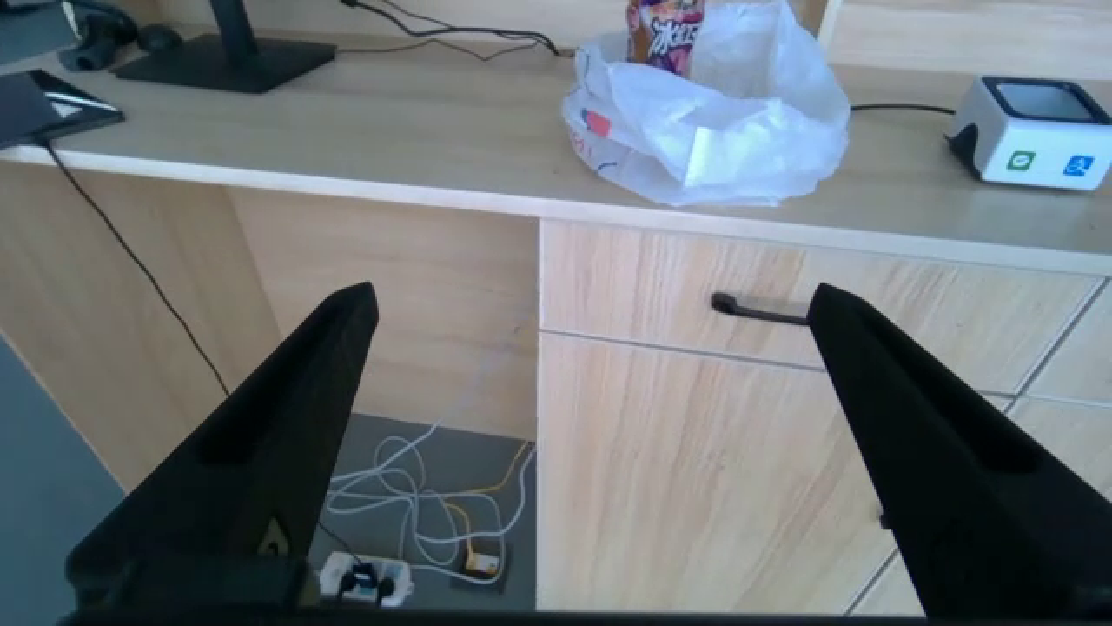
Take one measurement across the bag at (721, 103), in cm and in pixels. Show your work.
Actual span ≈ 25.2 cm
Edges: (563, 103), (848, 103)
Apparent span = 848 − 563 = 285 px
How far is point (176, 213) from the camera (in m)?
1.01
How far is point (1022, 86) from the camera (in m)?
0.54
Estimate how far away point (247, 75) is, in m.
0.71
